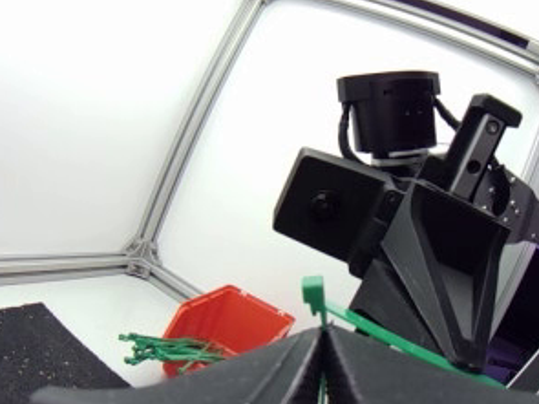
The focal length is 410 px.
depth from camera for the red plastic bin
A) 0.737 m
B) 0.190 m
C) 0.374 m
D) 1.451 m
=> A
